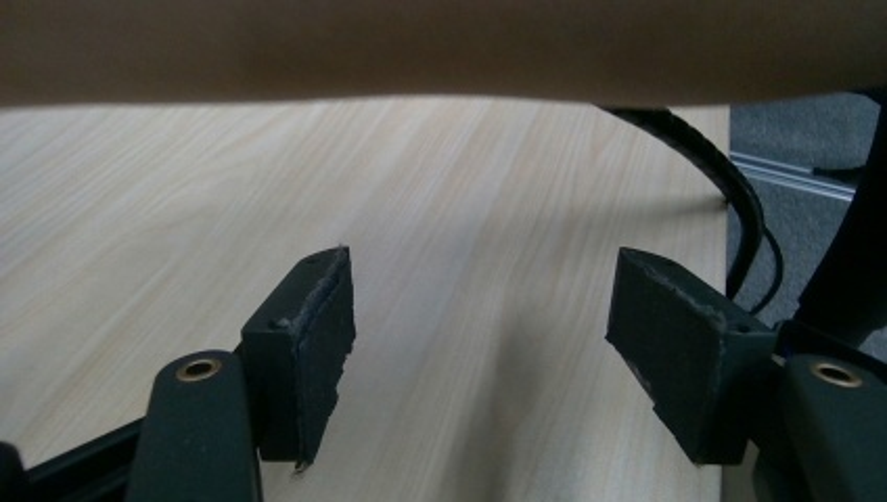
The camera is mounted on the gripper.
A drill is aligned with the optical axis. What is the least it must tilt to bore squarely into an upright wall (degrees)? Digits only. 52
